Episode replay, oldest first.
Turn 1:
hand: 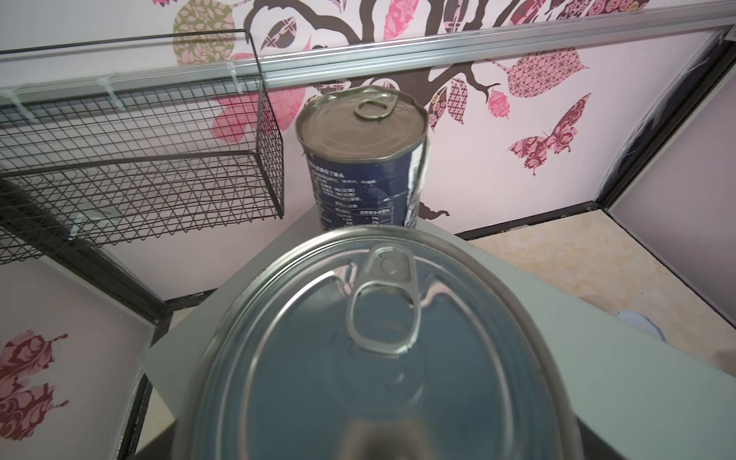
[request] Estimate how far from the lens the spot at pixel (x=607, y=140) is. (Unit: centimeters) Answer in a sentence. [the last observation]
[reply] The distance between the camera and the spot at pixel (x=607, y=140) comes out to 63.4 cm.
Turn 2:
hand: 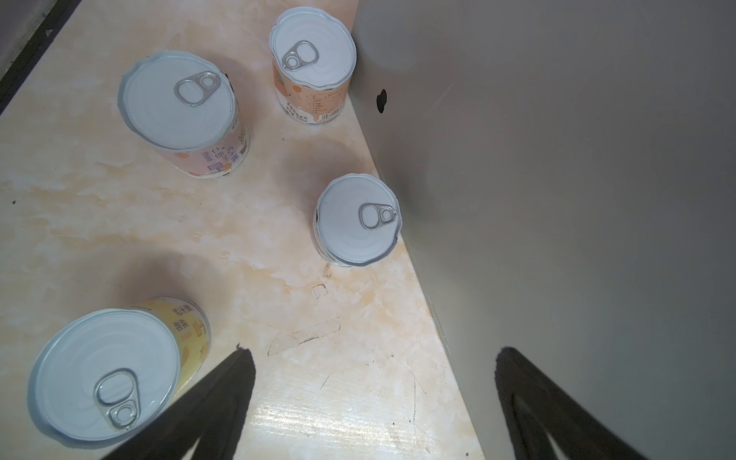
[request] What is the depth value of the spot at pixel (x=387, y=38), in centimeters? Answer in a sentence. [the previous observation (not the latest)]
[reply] From where the picture was taken, the spot at pixel (x=387, y=38) is about 35.7 cm away.
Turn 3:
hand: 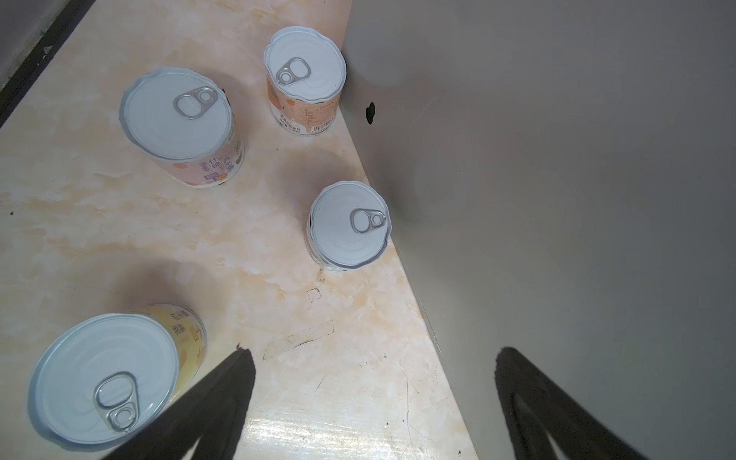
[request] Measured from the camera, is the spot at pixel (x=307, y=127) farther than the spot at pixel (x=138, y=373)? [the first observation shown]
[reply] no
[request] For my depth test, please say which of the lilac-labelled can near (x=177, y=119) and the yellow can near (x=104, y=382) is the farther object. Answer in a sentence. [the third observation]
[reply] Checking the lilac-labelled can near (x=177, y=119) against the yellow can near (x=104, y=382), the farther from the camera turns out to be the lilac-labelled can.
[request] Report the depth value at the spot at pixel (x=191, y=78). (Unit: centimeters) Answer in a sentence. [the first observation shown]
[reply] From the lens, the spot at pixel (x=191, y=78) is about 30.1 cm away.
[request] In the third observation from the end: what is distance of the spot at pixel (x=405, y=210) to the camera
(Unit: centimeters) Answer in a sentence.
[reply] The spot at pixel (x=405, y=210) sits 15.6 cm from the camera.
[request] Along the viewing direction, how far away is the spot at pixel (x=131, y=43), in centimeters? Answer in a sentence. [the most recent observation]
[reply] In camera coordinates, the spot at pixel (x=131, y=43) has a depth of 25.5 cm.
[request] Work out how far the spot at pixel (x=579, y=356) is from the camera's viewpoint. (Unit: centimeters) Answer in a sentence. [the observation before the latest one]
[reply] In camera coordinates, the spot at pixel (x=579, y=356) has a depth of 13.2 cm.
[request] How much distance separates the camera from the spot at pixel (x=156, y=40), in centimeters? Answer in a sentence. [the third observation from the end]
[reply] From the look of it, the spot at pixel (x=156, y=40) is 29.3 cm from the camera.
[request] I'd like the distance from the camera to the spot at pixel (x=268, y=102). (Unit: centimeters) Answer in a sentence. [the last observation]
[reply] The range from the camera to the spot at pixel (x=268, y=102) is 28.6 cm.
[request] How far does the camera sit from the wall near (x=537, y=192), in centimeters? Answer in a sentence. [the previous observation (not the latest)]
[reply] The wall near (x=537, y=192) sits 12.4 cm from the camera.
